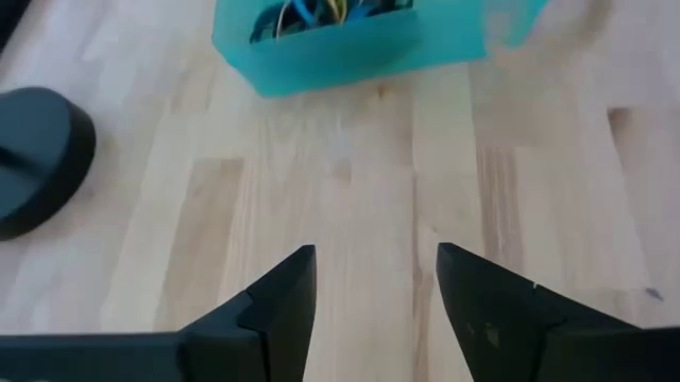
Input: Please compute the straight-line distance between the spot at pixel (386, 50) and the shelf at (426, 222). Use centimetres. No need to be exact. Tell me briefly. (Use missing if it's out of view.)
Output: missing
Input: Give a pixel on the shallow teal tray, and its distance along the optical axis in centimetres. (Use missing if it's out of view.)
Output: (351, 48), 27 cm
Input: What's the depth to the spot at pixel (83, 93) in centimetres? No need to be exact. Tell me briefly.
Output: Relative to the camera, the spot at pixel (83, 93) sits at a depth of 36 cm.
